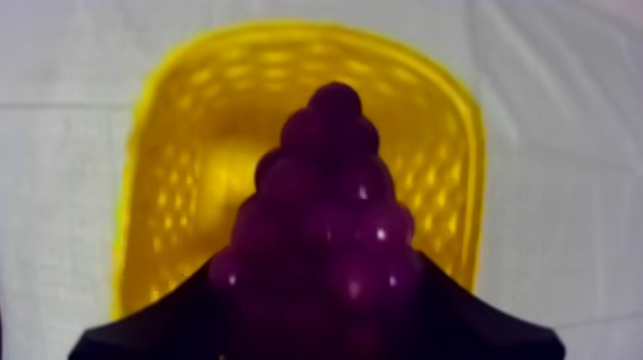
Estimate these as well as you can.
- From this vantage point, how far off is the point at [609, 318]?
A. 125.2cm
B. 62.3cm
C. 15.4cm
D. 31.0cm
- D
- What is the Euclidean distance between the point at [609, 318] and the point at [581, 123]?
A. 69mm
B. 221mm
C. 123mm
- B
